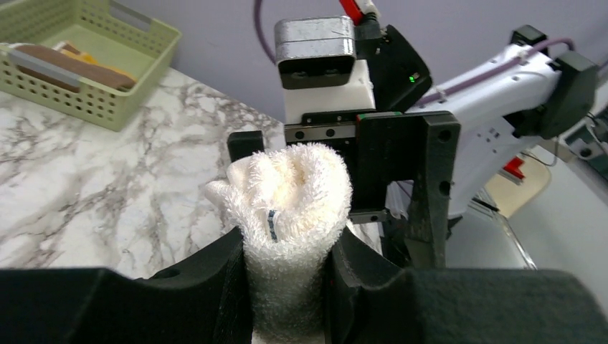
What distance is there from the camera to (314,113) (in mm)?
203

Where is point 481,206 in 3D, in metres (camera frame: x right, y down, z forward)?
(0.590, 0.102, 1.044)

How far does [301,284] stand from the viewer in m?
0.108

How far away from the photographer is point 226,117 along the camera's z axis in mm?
675

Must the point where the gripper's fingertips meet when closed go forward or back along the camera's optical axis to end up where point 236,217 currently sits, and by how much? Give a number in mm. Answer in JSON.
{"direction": "back", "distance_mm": 32}

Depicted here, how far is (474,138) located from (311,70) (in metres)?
0.378

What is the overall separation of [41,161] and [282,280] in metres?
0.458

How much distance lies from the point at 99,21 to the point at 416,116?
2.358 ft

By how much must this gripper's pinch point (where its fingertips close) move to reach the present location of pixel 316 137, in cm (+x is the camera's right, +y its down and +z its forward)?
(1.4, -4.4, 5.6)

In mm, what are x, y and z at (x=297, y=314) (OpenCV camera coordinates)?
(-4, 52, 115)

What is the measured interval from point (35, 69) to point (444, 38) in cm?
73.7

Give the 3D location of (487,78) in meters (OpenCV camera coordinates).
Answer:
(0.197, -0.107, 0.337)

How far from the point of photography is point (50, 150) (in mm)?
421

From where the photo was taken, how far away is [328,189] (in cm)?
11.5

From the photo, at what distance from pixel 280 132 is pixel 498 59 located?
0.483 m

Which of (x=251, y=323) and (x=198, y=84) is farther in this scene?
(x=198, y=84)

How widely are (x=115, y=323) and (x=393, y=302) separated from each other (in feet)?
0.103

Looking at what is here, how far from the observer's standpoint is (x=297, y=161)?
0.132 metres

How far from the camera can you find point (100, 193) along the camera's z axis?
1.363 feet

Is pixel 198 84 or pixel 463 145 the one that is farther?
pixel 198 84

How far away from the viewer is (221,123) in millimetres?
653

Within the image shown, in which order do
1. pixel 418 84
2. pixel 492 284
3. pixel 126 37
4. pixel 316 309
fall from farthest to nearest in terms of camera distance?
pixel 126 37
pixel 418 84
pixel 316 309
pixel 492 284

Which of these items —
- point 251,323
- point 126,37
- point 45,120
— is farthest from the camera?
point 126,37

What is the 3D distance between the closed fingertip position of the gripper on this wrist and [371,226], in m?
0.544

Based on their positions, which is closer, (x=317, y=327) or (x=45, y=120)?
(x=317, y=327)

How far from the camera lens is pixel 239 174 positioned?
13.3cm

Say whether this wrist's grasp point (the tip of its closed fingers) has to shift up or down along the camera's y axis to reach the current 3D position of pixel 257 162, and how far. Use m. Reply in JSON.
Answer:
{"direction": "up", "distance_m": 0.024}
